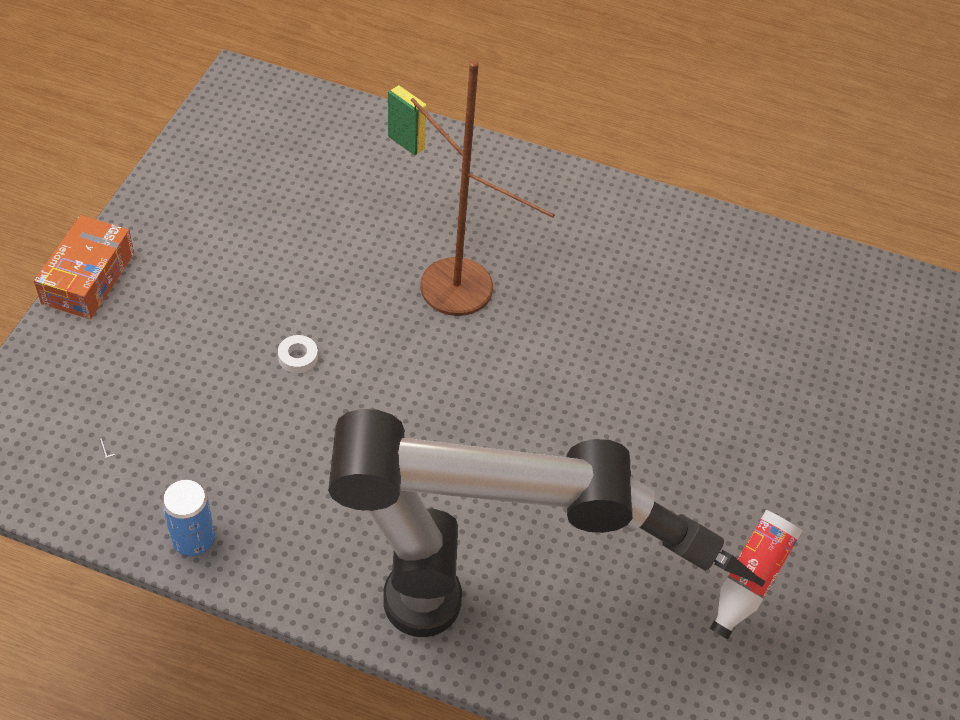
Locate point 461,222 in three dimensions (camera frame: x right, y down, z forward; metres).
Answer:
(-0.031, -0.228, 2.223)

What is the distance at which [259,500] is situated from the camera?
2.09 metres

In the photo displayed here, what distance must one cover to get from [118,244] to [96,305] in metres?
0.11

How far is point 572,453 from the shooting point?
1.84 m

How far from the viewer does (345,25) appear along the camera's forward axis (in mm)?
4207

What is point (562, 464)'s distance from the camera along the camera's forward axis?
178.3cm

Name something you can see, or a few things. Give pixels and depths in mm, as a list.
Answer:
- bottle [761, 563]: 1882 mm
- sponge [406, 120]: 2165 mm

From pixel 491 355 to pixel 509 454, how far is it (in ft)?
1.80

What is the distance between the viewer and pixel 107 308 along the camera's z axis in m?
2.30

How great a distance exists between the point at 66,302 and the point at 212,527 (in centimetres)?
51.8

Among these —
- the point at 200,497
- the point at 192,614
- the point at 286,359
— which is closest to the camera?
the point at 200,497

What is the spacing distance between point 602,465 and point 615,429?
0.42 m

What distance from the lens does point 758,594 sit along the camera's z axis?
1.88m

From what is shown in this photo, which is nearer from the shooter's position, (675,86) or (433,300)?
(433,300)

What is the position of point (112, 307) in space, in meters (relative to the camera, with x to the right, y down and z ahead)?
(-0.630, -0.090, 2.298)

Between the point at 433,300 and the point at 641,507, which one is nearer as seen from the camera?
the point at 641,507

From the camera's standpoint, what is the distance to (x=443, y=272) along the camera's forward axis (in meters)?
2.37

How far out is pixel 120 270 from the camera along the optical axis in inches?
91.98
